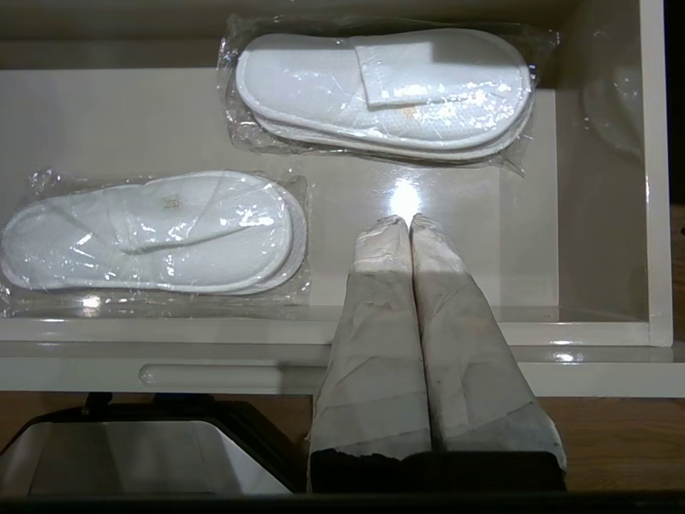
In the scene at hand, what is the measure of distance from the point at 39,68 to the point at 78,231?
0.594 ft

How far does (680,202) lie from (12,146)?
0.970m

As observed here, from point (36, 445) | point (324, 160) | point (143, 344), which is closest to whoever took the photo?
point (143, 344)

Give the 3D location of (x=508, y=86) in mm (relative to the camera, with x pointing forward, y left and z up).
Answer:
(385, -142, 146)

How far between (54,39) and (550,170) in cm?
49.7

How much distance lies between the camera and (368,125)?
1.327 ft

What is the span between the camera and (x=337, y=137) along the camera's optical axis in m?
0.417

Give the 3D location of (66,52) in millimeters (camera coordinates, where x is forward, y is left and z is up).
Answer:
(463, 270, 201)

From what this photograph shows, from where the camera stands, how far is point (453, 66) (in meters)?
0.391

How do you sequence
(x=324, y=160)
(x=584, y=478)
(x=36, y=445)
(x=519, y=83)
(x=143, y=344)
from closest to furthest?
(x=143, y=344)
(x=519, y=83)
(x=324, y=160)
(x=36, y=445)
(x=584, y=478)

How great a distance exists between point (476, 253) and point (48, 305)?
0.389 meters

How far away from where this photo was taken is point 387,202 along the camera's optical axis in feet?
1.412

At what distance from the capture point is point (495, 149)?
0.402 m

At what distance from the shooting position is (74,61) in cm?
46.2

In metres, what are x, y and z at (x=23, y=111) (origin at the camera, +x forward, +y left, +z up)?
(0.464, 0.312, 0.143)

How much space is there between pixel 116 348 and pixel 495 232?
321 mm

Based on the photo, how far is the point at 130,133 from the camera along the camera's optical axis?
45.4 cm

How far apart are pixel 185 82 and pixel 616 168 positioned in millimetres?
387

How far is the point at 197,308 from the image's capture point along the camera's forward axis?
0.409 m

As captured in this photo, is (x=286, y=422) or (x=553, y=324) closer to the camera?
(x=553, y=324)

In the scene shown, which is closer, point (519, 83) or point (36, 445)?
point (519, 83)

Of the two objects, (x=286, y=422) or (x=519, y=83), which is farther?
(x=286, y=422)

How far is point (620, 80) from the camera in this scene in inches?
12.16
